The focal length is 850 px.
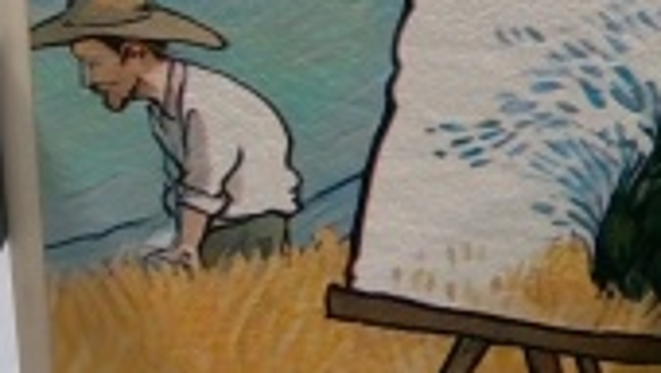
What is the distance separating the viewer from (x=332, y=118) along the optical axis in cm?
8.1

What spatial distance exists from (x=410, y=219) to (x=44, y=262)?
0.121 feet

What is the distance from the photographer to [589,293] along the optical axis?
0.084 meters

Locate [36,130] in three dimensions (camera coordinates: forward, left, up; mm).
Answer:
(83, 29, 6)

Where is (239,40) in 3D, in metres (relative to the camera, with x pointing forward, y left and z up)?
(0.079, 0.009, 0.014)

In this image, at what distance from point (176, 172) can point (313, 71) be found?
17 millimetres

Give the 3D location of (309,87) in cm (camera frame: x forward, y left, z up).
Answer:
(8.0, 0.2, 1.0)

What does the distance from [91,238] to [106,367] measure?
14mm

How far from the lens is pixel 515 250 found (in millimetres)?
83

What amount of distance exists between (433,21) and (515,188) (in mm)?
18

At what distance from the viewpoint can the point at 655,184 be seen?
3.16 inches

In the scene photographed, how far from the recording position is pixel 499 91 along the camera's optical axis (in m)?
0.079

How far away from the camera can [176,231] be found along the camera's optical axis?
0.277 feet

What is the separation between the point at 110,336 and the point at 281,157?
0.026 meters

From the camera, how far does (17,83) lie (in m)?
0.083

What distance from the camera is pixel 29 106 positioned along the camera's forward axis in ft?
0.273

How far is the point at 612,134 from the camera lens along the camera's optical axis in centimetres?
7.9

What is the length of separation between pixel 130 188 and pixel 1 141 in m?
0.014
